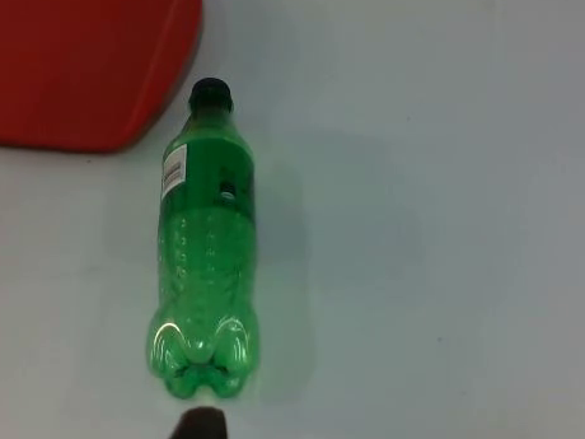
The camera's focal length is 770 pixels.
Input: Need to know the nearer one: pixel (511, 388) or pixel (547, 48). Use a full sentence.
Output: Checking pixel (511, 388) against pixel (547, 48), the one with less depth is pixel (511, 388).
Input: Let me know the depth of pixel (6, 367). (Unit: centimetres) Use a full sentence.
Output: The camera sees pixel (6, 367) at a depth of 44.7 centimeters.
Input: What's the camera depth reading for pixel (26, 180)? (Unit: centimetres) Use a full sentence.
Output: The distance from the camera to pixel (26, 180) is 54.8 centimeters.
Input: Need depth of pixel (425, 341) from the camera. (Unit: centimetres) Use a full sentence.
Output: From where the picture was taken, pixel (425, 341) is about 46.2 centimeters away.
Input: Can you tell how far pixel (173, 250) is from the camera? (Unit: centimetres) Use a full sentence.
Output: The z-distance from the camera to pixel (173, 250) is 44.2 centimeters.
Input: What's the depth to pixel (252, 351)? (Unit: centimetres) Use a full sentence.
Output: The camera is separated from pixel (252, 351) by 42.1 centimeters.
